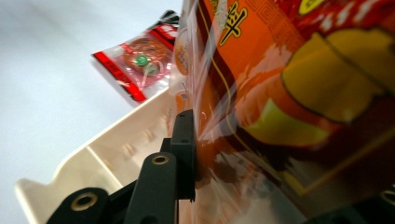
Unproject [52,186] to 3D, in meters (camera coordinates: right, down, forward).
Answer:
(-0.104, 0.054, 0.144)

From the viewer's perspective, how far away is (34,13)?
13.59 inches

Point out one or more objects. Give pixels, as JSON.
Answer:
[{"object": "crinkled wrapper", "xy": [303, 93]}]

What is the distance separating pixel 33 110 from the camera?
0.241 metres

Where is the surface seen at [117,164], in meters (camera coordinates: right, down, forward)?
(-0.080, 0.052, 0.201)

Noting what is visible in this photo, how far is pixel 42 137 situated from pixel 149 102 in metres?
0.135

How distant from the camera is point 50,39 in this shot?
0.312 metres

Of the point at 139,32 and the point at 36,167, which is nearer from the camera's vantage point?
the point at 36,167

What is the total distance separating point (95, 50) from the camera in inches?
12.01

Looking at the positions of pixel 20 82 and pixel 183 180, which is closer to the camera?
pixel 183 180

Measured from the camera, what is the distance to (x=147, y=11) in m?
0.371

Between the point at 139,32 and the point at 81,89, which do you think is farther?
the point at 139,32

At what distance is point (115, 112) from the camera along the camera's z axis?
0.248 m

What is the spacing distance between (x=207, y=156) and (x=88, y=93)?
0.236 metres

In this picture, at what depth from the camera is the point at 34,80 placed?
0.267 metres

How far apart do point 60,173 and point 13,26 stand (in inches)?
12.35

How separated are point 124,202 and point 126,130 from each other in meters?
0.131

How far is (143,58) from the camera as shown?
27.2 centimetres
